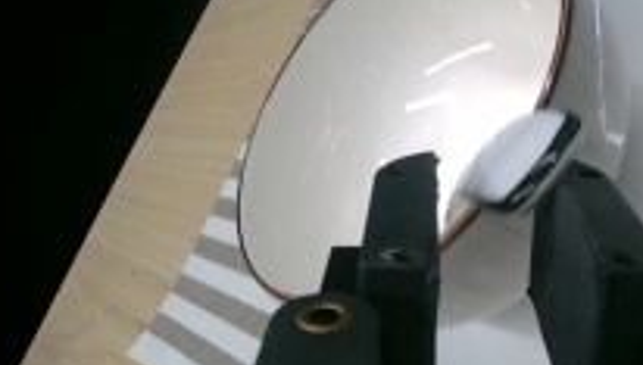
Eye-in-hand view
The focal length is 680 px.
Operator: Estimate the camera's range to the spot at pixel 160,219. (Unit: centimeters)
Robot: 44.2
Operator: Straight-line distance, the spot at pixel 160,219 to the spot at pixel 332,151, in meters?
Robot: 0.248
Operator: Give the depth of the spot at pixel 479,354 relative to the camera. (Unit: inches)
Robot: 7.7
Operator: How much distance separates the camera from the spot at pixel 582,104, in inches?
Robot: 5.3
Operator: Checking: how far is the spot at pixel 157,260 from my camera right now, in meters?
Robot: 0.415
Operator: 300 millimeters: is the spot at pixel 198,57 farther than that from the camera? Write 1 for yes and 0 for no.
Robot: 1
